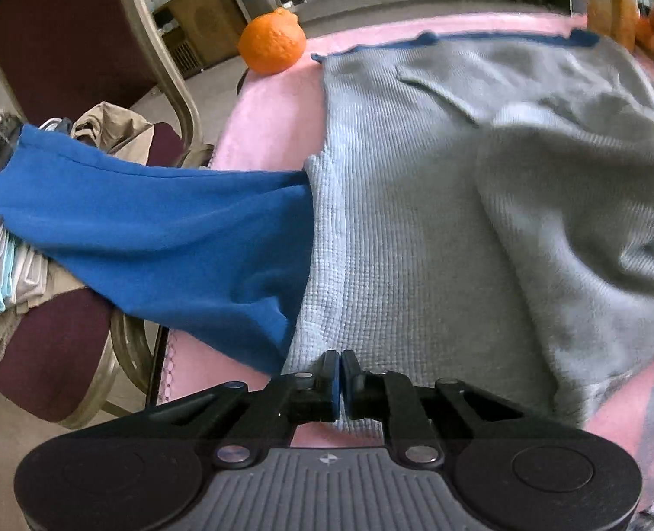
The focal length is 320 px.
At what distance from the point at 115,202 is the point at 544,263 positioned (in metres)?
0.299

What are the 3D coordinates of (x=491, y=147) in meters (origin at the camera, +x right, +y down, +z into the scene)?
(0.098, -0.072, 0.168)

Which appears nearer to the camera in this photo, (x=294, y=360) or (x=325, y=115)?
(x=294, y=360)

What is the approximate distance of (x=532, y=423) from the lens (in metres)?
0.060

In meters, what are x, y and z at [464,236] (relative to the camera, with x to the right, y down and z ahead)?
(0.079, -0.017, 0.174)

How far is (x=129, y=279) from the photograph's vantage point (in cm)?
20.9

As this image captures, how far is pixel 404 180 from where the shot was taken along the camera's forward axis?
0.210m

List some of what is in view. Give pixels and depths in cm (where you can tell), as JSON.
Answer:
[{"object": "grey knit sweater", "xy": [413, 216], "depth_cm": 19.2}, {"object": "pink cloth", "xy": [271, 117], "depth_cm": 32.9}, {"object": "orange fruit", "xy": [271, 41], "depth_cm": 34.9}, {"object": "maroon chair", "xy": [46, 346]}]

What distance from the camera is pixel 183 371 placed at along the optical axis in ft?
0.638

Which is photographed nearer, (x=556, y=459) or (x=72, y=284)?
(x=556, y=459)

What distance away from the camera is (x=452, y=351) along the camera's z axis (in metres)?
0.146

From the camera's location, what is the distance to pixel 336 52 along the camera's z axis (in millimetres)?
391

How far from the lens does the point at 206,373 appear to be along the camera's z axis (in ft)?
0.618

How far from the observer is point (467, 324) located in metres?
0.150

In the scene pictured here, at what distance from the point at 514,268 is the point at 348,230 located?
99 millimetres

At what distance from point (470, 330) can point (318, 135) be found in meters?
0.219

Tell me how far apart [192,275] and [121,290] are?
2.53 inches

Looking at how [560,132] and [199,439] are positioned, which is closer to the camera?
[199,439]
